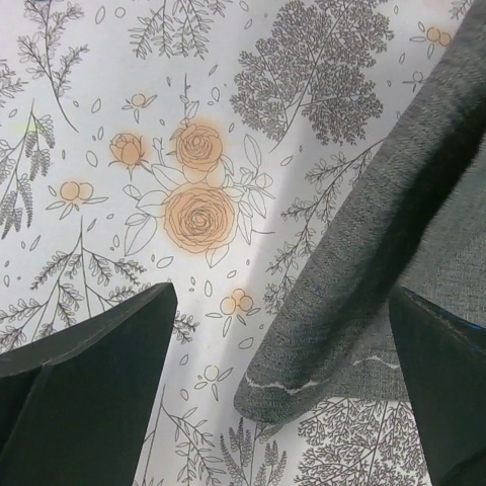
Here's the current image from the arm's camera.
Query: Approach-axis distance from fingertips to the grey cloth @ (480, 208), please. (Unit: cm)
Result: about 8.5 cm
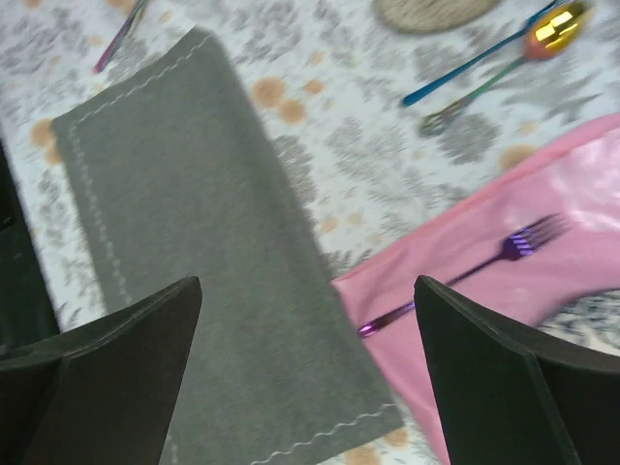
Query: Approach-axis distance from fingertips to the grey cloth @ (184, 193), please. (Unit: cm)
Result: about 23.7 cm
